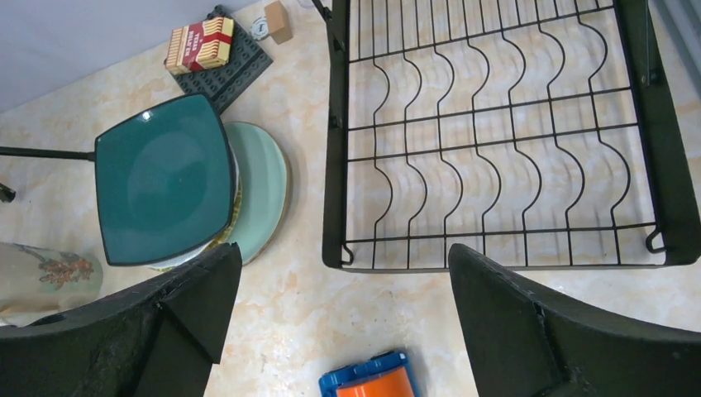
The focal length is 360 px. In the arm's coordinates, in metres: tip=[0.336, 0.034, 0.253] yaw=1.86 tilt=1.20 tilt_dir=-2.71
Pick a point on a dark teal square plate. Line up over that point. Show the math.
Dark teal square plate: at (164, 161)
Going straight down, the gripper lands at: (425, 288)
Offset right in the image: about -0.287 m
Offset up in the image: about 0.149 m
Image right, in the arm's axes = (cos(yaw), sin(yaw)) = (cos(1.86), sin(1.86)) = (-0.285, 0.958)
Image up, in the arm's axes = (-sin(yaw), cos(yaw)) = (-0.958, -0.285)
Move = offset right * image right + offset up * image up = -0.287 * (-0.285, 0.958) + 0.149 * (-0.958, -0.285) = (-0.061, -0.317) m
Goal = tip + move = (0.336, 0.034) + (-0.061, -0.317) = (0.275, -0.283) m
Length of the move = sqrt((-0.061)^2 + (-0.317)^2) = 0.323 m
Lined up already (within 0.02 m)? 0.323 >= 0.02, so no
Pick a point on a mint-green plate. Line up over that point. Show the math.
Mint-green plate: at (264, 173)
Going straight down, the gripper lands at: (425, 288)
Offset right in the image: about -0.189 m
Offset up in the image: about 0.145 m
Image right, in the arm's axes = (cos(yaw), sin(yaw)) = (cos(1.86), sin(1.86)) = (-0.285, 0.958)
Image up, in the arm's axes = (-sin(yaw), cos(yaw)) = (-0.958, -0.285)
Move = offset right * image right + offset up * image up = -0.189 * (-0.285, 0.958) + 0.145 * (-0.958, -0.285) = (-0.085, -0.222) m
Goal = tip + move = (0.336, 0.034) + (-0.085, -0.222) = (0.251, -0.188) m
Length of the move = sqrt((-0.085)^2 + (-0.222)^2) = 0.238 m
Lined up already (within 0.02 m)? 0.238 >= 0.02, so no
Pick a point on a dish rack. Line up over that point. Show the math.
Dish rack: at (504, 149)
Going straight down, the gripper lands at: (425, 288)
Offset right in the image: about 0.091 m
Offset up in the image: about 0.134 m
Image right, in the arm's axes = (cos(yaw), sin(yaw)) = (cos(1.86), sin(1.86)) = (-0.285, 0.958)
Image up, in the arm's axes = (-sin(yaw), cos(yaw)) = (-0.958, -0.285)
Move = offset right * image right + offset up * image up = 0.091 * (-0.285, 0.958) + 0.134 * (-0.958, -0.285) = (-0.154, 0.049) m
Goal = tip + move = (0.336, 0.034) + (-0.154, 0.049) = (0.182, 0.083) m
Length of the move = sqrt((-0.154)^2 + 0.049^2) = 0.162 m
Lined up already (within 0.02 m)? 0.162 >= 0.02, so no
